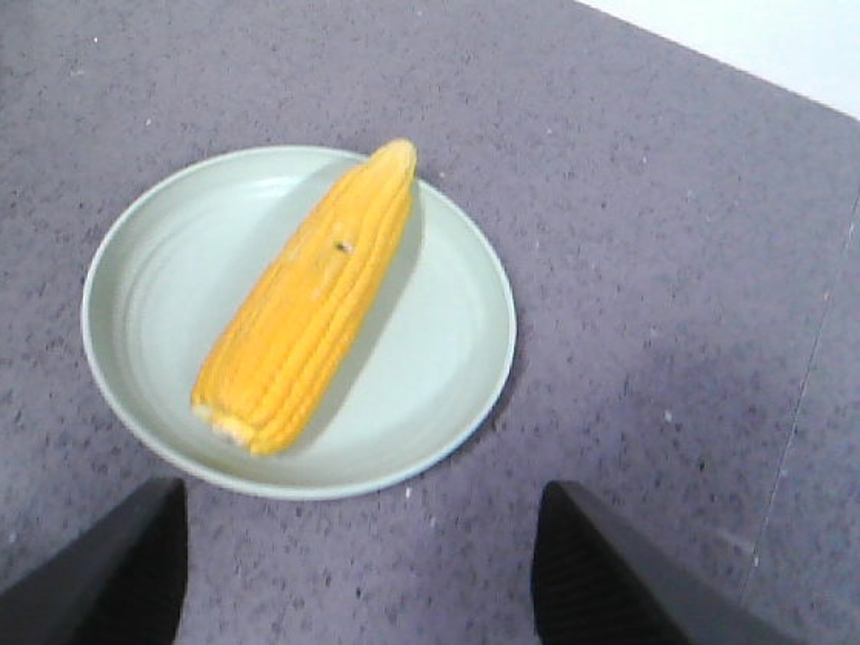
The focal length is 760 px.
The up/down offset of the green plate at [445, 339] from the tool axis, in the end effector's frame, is 2.2 inches down.
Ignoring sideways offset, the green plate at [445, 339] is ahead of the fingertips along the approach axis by 8.8 inches.
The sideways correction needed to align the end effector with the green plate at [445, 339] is 1.5 inches to the right.
